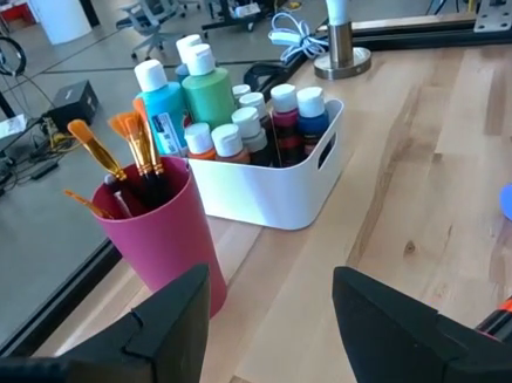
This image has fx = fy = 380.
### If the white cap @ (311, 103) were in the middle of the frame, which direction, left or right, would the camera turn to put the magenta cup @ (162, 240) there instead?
Left

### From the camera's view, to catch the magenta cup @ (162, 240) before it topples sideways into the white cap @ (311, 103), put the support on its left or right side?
Right

